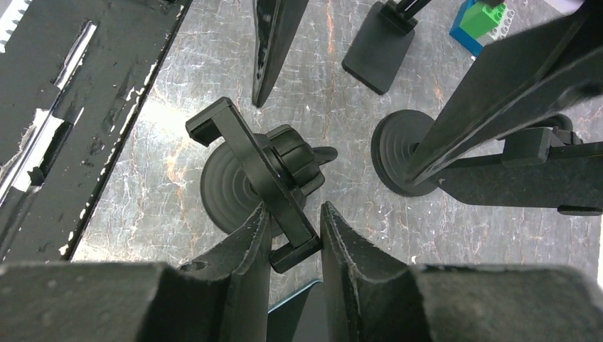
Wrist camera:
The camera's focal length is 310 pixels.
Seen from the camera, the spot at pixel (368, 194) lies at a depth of three hundred seventy-three millimetres.
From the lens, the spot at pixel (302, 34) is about three hundred seventy-one millimetres away.
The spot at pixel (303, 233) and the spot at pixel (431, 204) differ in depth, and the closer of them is the spot at pixel (303, 233).
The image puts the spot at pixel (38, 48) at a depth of two hundred seventy-seven millimetres.
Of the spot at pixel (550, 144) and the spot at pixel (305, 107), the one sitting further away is the spot at pixel (305, 107).
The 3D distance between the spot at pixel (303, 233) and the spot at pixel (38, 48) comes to three hundred fourteen millimetres.
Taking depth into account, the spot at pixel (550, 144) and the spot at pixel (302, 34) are two hundred eighty-one millimetres apart.
